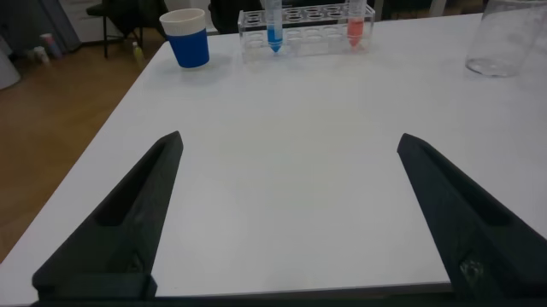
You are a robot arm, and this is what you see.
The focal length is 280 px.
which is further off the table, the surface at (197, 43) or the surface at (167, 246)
It's the surface at (197, 43).

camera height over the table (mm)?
The camera is at 226mm.

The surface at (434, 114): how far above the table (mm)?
It's 0mm up.

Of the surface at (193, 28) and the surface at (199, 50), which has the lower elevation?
The surface at (199, 50) is lower.

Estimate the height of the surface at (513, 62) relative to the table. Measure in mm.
Its height is 27mm.

